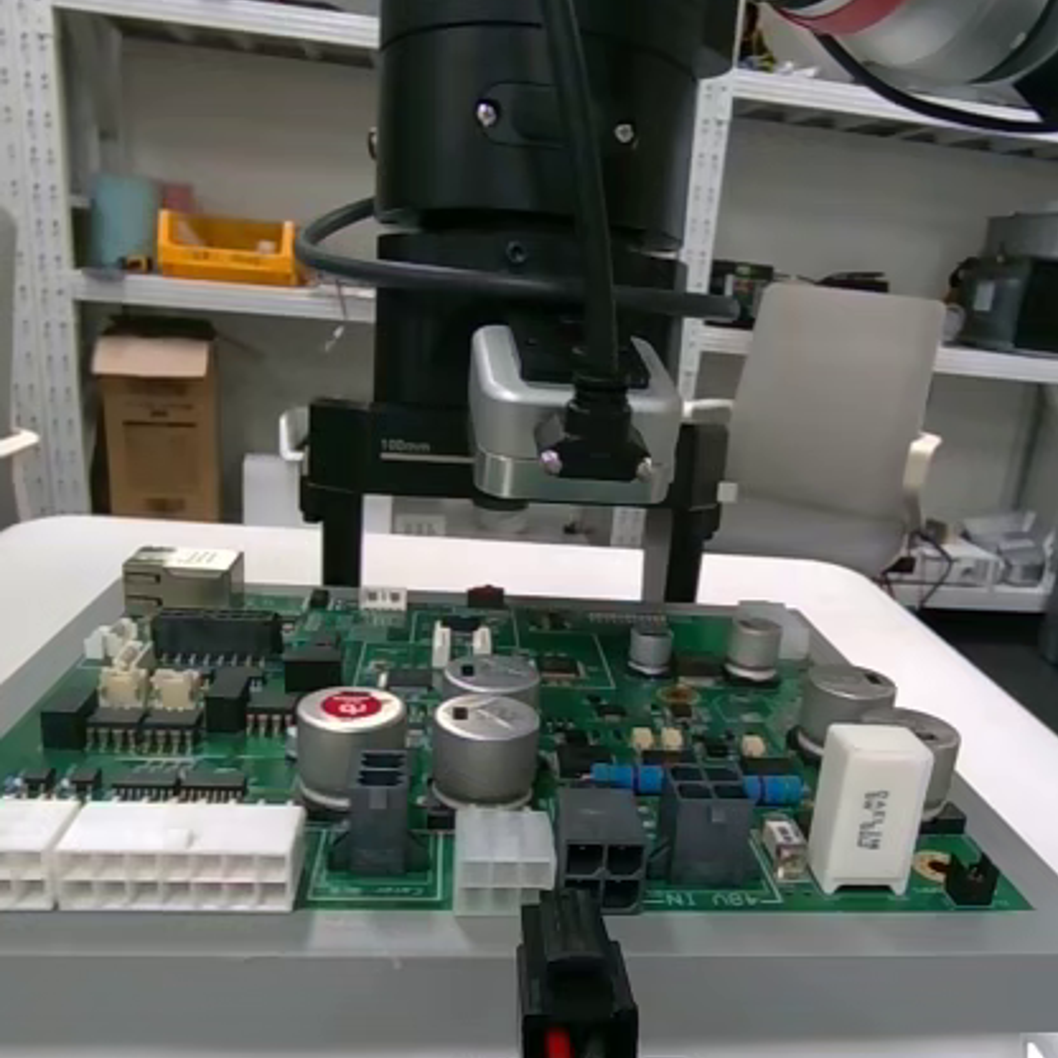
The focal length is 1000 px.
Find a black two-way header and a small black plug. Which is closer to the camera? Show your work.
Black two-way header: at (606, 845), depth ≈ 14.4 cm
Small black plug: at (573, 988), depth ≈ 11.1 cm
Compare the depths: 11.1 < 14.4
Closer to the camera: small black plug
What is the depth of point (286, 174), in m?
2.513
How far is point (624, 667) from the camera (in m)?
0.238
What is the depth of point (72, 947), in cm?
12.7
